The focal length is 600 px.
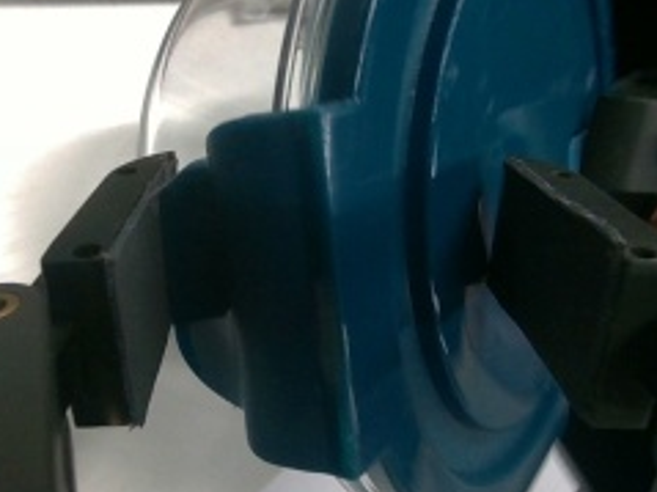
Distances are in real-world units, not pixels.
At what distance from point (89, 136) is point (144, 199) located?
317 millimetres

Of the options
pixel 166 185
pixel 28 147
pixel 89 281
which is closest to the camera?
pixel 89 281

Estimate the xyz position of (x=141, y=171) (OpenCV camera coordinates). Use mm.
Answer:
(-31, -12, 96)

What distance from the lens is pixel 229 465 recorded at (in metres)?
0.369

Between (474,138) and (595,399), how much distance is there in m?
0.049

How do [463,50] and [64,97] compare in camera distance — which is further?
[64,97]

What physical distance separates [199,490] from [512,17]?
31.8 centimetres

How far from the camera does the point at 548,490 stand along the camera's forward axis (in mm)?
594

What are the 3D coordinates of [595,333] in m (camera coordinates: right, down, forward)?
(0.035, 0.011, 0.080)

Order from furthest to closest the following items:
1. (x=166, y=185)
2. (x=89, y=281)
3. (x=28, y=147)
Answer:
(x=28, y=147) → (x=166, y=185) → (x=89, y=281)

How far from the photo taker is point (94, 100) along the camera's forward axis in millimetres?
382

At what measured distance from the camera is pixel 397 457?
0.100 meters

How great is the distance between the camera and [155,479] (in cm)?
33.4

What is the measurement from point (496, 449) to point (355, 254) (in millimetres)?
79

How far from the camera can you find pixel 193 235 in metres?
0.095

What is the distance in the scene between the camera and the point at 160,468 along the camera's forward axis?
0.339 meters

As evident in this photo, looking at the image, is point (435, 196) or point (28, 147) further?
point (28, 147)

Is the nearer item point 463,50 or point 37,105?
point 463,50

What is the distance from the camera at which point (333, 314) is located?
8.4 cm

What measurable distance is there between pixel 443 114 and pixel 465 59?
13mm

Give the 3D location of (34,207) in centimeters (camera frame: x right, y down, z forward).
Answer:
(-16.7, -2.2, 33.0)

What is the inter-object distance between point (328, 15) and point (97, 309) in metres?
0.053

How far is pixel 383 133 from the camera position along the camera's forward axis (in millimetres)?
87
